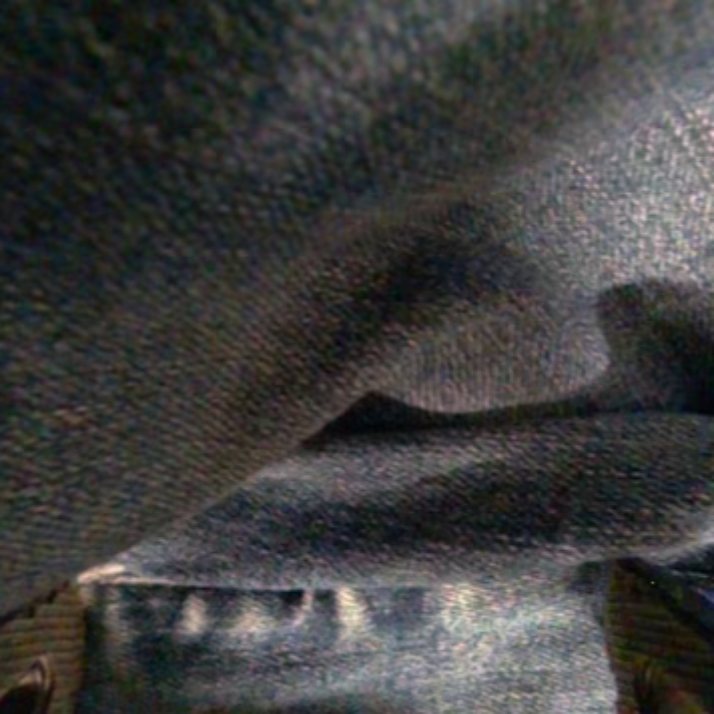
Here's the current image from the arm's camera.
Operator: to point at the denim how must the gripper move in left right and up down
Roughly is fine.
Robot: 5 mm right; 44 mm up.
